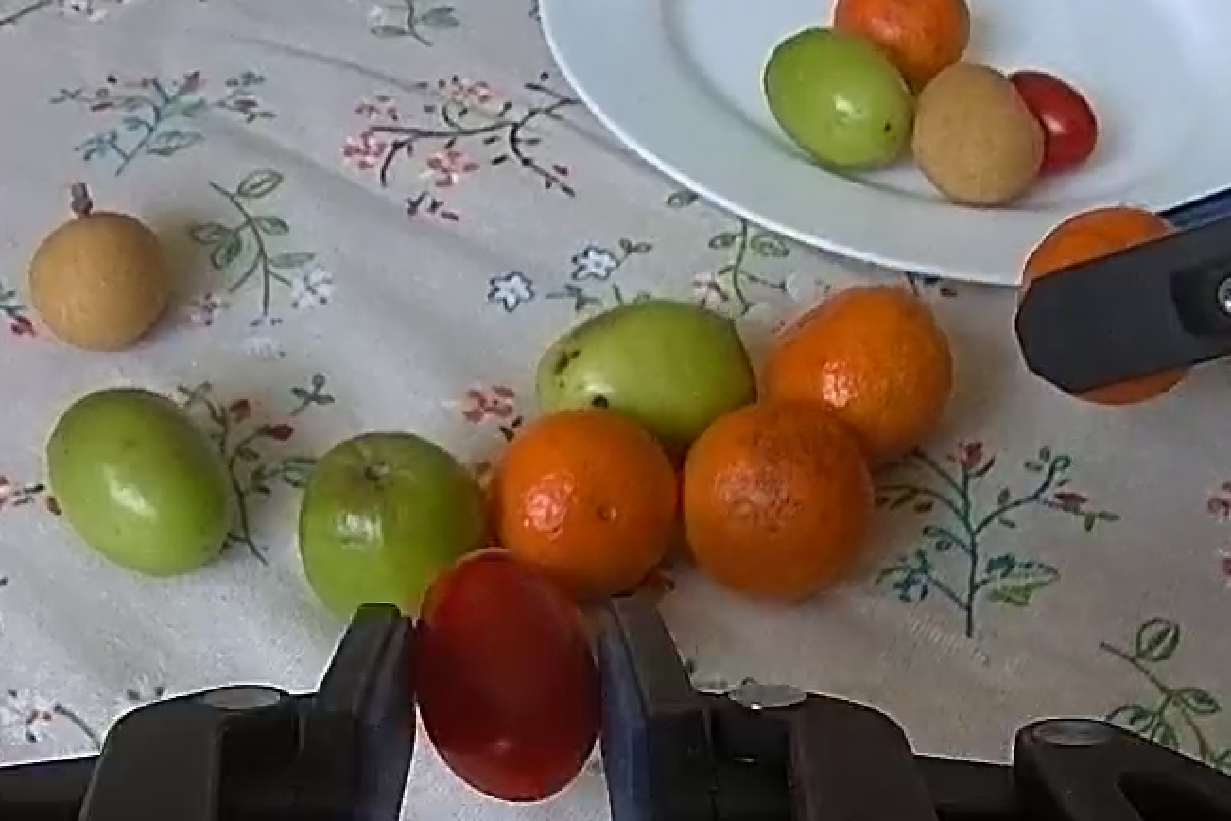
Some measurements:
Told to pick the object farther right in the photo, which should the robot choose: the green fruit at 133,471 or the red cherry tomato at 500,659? the red cherry tomato
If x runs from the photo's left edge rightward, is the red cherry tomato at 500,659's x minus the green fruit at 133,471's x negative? no
